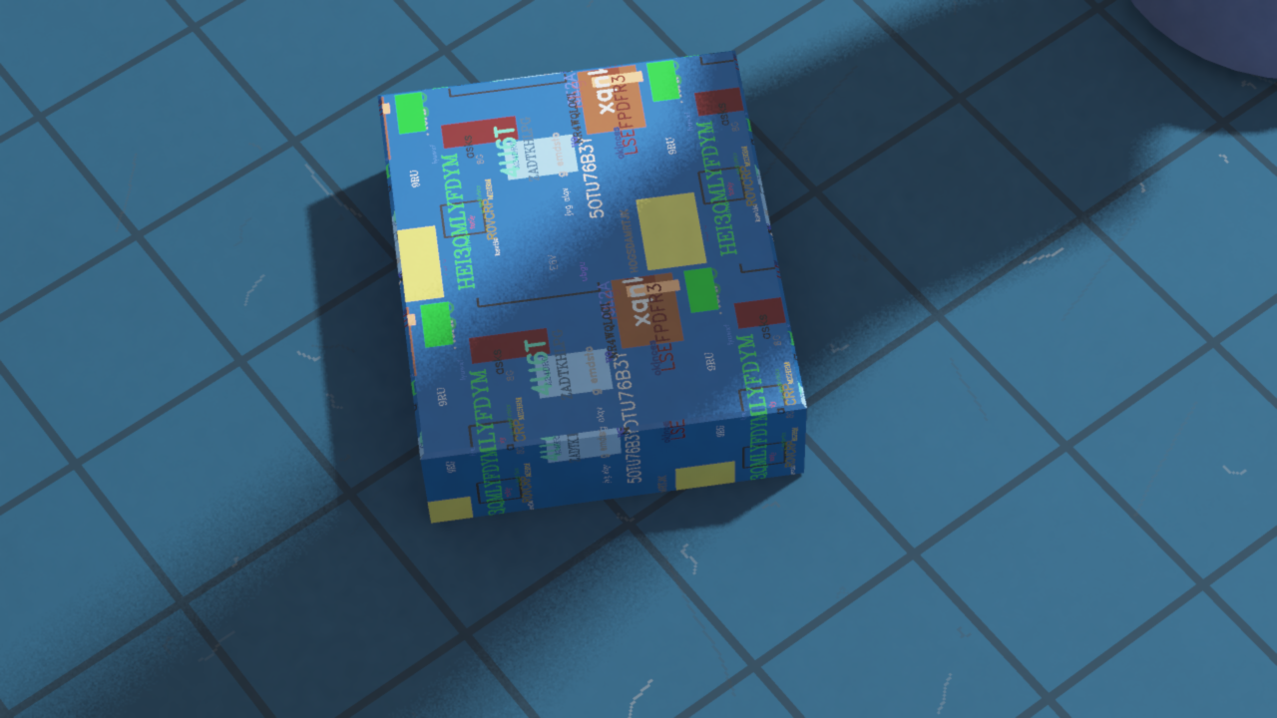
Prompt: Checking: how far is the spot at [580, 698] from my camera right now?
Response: 58.4 cm

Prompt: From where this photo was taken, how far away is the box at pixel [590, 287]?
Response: 60.3 cm

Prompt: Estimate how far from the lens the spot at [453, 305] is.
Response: 60.1 cm

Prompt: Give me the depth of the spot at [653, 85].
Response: 62.9 cm

